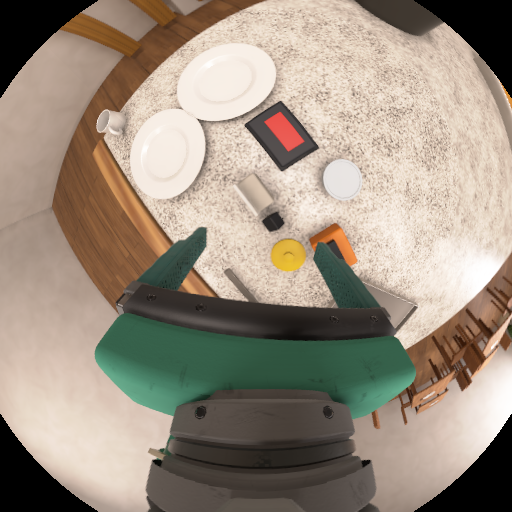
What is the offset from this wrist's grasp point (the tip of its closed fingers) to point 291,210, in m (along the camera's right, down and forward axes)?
(0.080, -0.096, 0.218)

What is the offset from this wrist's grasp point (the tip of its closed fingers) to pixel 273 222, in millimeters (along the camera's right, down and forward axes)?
(32, -60, 190)

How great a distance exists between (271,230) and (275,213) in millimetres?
43

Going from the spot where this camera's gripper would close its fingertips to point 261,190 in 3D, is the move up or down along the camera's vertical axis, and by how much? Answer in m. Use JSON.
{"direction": "up", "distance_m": 0.125}

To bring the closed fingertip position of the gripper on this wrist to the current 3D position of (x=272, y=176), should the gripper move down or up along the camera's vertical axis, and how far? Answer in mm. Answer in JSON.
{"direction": "up", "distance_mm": 173}

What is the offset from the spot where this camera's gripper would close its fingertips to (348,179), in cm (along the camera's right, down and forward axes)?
(19.2, -15.0, 12.3)

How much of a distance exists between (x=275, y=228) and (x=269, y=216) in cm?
3.1

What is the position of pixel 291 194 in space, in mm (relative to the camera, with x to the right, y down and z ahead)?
(85, -147, 410)

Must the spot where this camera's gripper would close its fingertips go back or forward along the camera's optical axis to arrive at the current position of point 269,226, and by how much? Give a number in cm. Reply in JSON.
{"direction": "forward", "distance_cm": 21.0}

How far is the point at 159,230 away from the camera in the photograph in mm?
495

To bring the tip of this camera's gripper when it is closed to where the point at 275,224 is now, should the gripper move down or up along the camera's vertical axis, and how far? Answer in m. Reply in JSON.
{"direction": "up", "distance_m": 0.056}

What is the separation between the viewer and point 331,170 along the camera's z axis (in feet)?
1.081

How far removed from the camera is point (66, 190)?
1.463m

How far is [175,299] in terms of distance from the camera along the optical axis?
73mm

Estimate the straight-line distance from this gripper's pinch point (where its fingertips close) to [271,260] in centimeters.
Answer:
27.9

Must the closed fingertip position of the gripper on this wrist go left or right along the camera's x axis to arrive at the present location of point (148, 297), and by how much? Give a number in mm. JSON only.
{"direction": "left", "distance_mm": 55}

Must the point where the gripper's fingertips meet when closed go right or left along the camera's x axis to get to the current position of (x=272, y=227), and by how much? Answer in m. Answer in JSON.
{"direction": "right", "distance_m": 0.031}

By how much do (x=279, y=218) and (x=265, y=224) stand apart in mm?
38

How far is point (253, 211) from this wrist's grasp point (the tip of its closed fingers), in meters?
0.182

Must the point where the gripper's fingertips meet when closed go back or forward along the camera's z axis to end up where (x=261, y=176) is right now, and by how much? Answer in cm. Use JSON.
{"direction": "forward", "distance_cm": 19.4}
